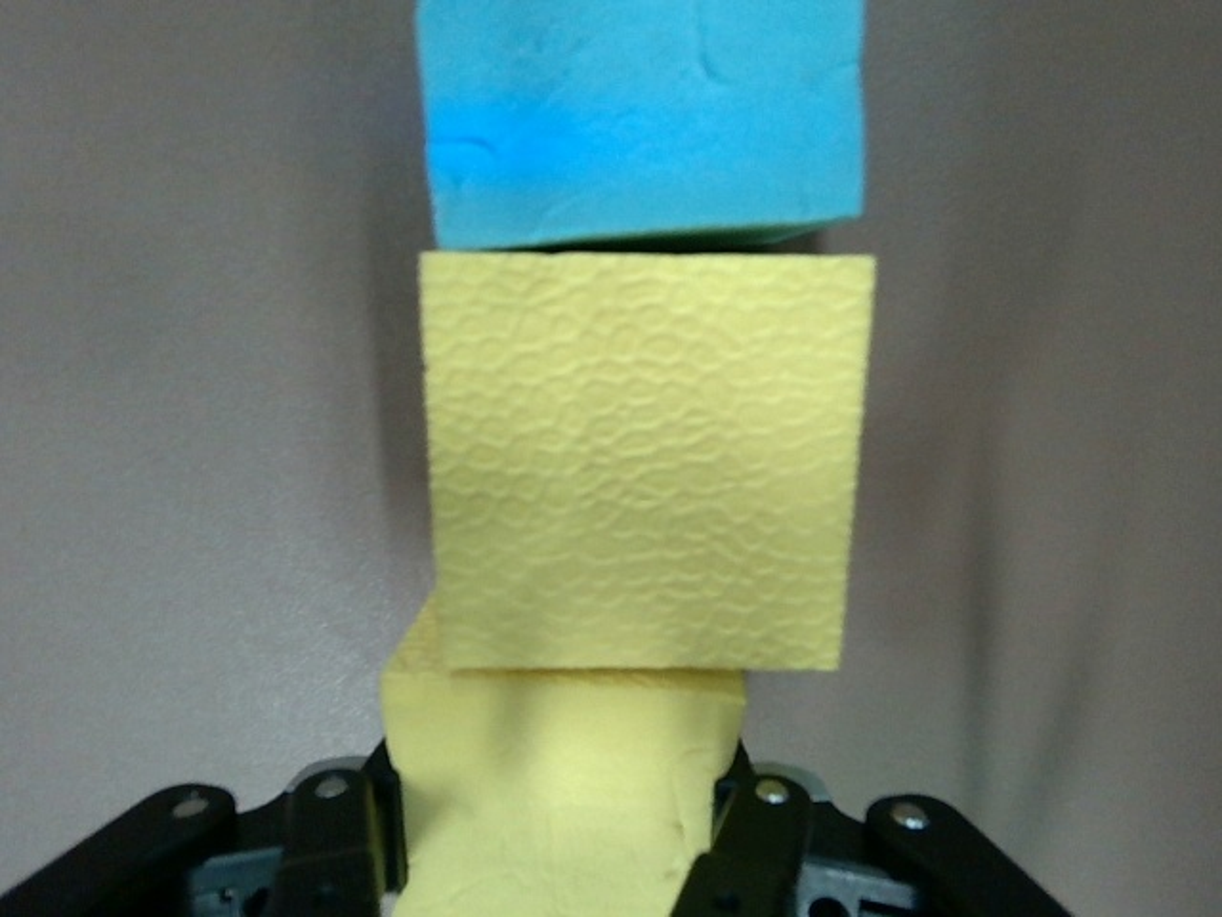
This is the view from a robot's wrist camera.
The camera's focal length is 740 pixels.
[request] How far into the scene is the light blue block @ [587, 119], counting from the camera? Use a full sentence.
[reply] The z-distance from the camera to the light blue block @ [587, 119] is 10 cm.
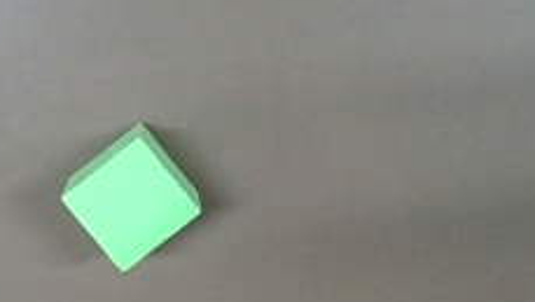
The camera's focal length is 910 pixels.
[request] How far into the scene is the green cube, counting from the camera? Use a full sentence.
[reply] The z-distance from the camera to the green cube is 54 cm.
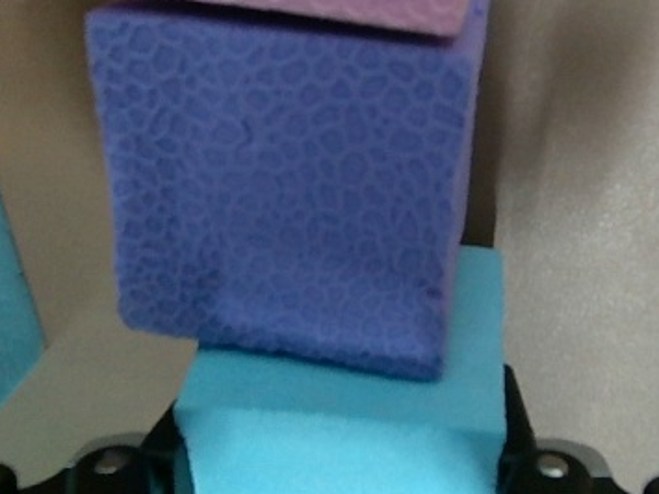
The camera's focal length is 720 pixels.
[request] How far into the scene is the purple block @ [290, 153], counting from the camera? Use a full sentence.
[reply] The z-distance from the camera to the purple block @ [290, 153] is 11 cm.
